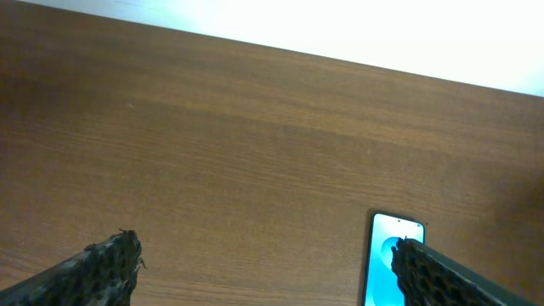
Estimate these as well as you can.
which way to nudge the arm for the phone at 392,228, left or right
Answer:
right
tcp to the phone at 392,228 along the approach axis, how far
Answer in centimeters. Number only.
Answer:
22.9
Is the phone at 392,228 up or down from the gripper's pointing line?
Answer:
down
